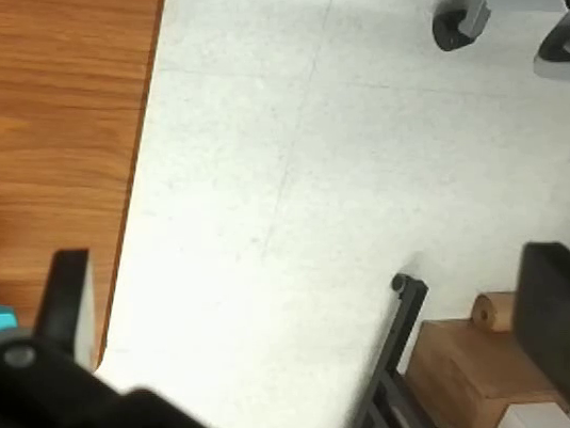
- At what distance from the camera does the spot at (226, 281) appear (feet)?
- Roughly 4.7 ft from the viewpoint.
- The spot at (35, 221) is how far from the camera (feet)?
- Depth: 1.7 ft.
- Which is nearer in depth, the spot at (328, 82) or the spot at (189, 354)?
- The spot at (328, 82), by the look of it.
- Give an estimate of the distance between the spot at (226, 281) and the spot at (328, 82). In feet, please.
- The distance is about 1.3 ft.
- The spot at (364, 313): less than 2.4 ft from camera?
- No.
